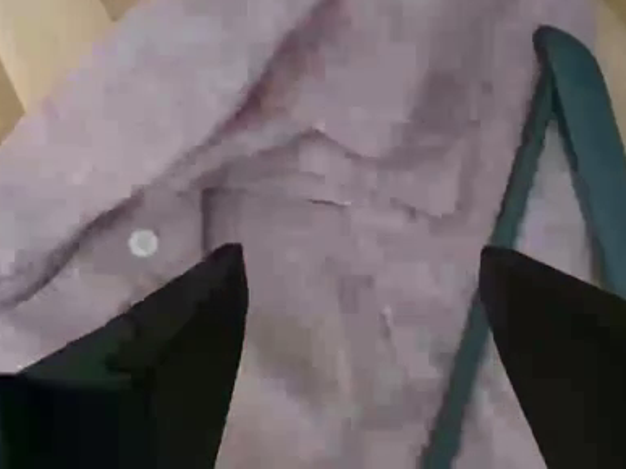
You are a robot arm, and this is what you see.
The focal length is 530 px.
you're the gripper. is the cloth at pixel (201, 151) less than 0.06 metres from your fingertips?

no

